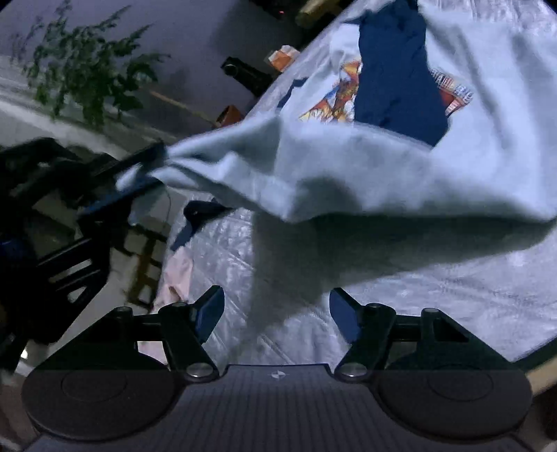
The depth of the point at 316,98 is 34 cm.
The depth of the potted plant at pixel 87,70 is 78 cm.
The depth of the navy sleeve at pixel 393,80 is 21 cm.
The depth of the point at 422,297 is 14 cm.
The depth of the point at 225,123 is 107 cm.
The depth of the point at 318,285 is 22 cm.
